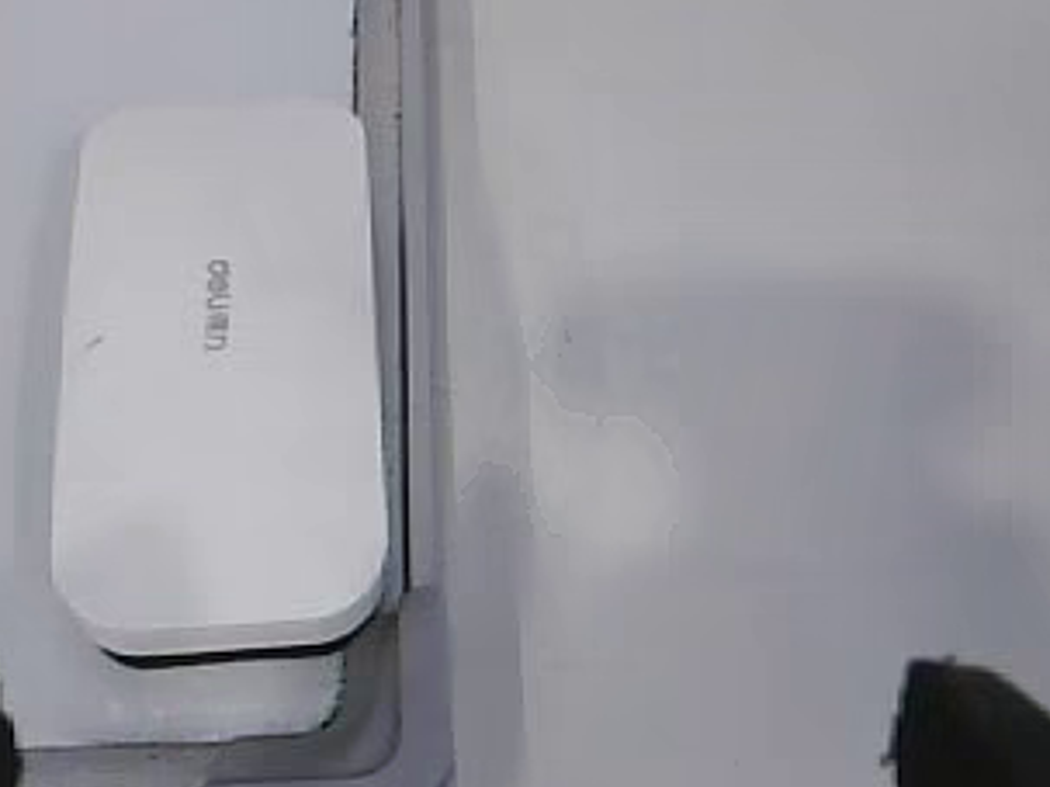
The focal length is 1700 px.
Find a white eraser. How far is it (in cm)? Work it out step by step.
Position in the image: (223, 497)
Opposite edges: (64, 381), (379, 381)
Size in the image = 379 − 64 = 315 px
Actual size ≈ 6.1 cm
Distance = focal length × actual size ÷ size in the image = 1700 × 6.1 ÷ 315 = 32.9 cm
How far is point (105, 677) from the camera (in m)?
0.320
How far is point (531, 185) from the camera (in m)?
0.402
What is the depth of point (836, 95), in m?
0.423
